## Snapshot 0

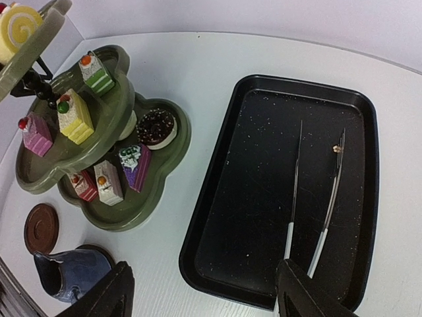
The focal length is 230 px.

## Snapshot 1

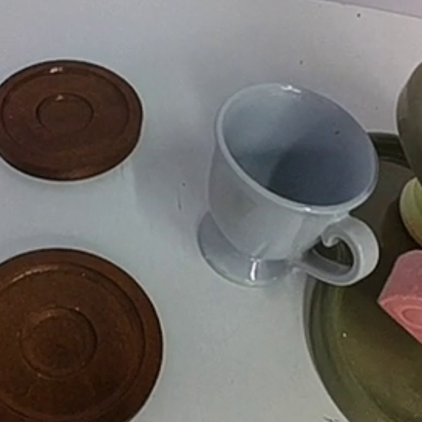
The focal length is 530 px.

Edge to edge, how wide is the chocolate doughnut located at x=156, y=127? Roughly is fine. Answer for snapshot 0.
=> Somewhere near 7 centimeters.
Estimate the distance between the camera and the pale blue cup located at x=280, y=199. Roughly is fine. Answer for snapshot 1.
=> The camera is 23 centimeters from the pale blue cup located at x=280, y=199.
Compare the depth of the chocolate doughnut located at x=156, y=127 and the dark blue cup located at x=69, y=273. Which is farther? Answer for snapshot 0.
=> Farther: the chocolate doughnut
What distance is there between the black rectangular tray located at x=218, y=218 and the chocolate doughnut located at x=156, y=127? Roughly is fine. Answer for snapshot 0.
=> They're about 17 centimeters apart.
